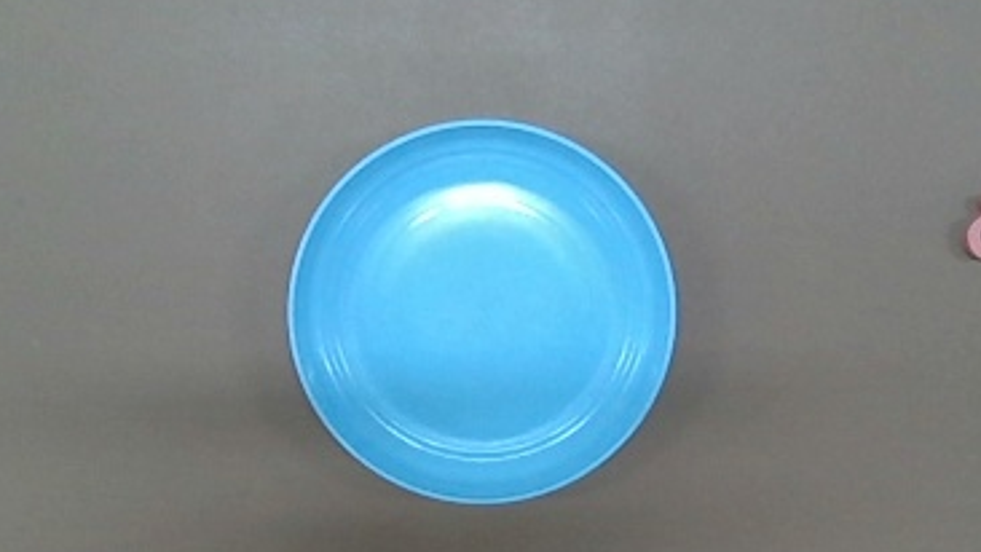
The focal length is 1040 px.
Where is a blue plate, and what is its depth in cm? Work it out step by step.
Location: (483, 317)
Edges: (288, 313), (676, 313)
Size in pixels = 676 − 288 = 388 px
Actual size ≈ 19.9 cm
Distance from the camera = focal length × actual size / size in pixels = 1040 × 19.9 / 388 = 53.3 cm
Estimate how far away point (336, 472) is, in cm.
57.1
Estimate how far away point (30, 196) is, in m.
0.54
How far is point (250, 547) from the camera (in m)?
0.58
